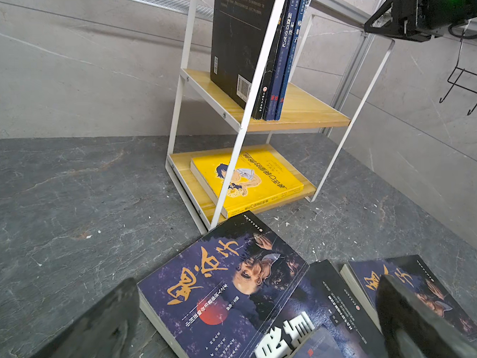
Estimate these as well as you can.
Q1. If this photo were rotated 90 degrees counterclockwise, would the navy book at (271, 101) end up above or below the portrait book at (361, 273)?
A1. below

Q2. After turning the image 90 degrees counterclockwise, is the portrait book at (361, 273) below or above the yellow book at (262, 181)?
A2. above

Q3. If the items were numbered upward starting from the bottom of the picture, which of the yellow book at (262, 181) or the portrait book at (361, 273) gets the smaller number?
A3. the portrait book

